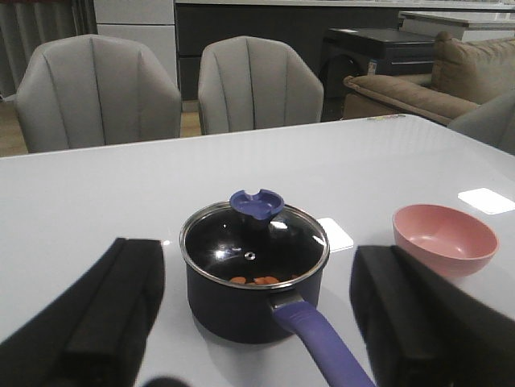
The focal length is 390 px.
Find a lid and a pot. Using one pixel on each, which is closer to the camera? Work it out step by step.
Lid: pixel (253, 246), depth ≈ 43.5 cm
Pot: pixel (250, 302), depth ≈ 39.2 cm
Depths: 39.2 < 43.5
Answer: pot
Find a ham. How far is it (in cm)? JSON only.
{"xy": [256, 280], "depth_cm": 40.0}
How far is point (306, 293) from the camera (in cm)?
41.6
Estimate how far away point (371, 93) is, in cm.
186.7
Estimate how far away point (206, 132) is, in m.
1.348
